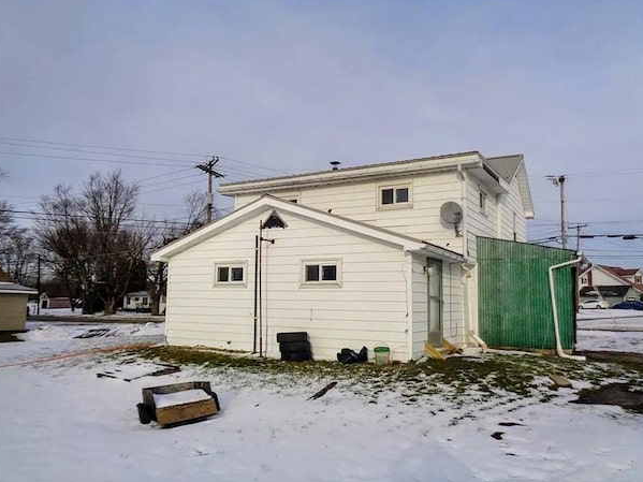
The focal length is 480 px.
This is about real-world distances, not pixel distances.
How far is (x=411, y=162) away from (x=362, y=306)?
475cm

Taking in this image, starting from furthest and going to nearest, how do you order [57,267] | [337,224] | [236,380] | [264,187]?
[57,267] > [264,187] > [337,224] > [236,380]

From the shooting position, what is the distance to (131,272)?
4762 centimetres

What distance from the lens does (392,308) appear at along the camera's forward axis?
10588mm

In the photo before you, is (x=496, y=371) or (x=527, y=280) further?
(x=527, y=280)

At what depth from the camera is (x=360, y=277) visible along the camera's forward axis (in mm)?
11054

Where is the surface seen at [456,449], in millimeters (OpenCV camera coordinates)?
(1547, 2381, 5506)

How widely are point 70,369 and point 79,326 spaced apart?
16820 millimetres

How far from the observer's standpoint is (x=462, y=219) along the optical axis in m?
12.7

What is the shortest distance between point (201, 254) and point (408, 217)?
591 cm

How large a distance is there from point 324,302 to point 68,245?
42848mm

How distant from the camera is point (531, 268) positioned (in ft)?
42.2

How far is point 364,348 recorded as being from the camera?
10682mm

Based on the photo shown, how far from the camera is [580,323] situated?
27952mm

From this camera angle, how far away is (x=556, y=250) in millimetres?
12541

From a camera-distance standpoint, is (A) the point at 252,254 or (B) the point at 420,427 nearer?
(B) the point at 420,427

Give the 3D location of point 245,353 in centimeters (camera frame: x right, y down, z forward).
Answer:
(-191, 283, 1219)

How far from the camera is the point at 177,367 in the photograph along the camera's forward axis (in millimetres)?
10769

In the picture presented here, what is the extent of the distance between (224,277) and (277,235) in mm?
2056

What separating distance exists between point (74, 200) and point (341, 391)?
1863 inches

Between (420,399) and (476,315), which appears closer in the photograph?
(420,399)

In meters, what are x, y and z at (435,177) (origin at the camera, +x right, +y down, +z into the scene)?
(3.14, -1.74, 13.33)

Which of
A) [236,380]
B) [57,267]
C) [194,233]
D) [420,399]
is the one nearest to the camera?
[420,399]
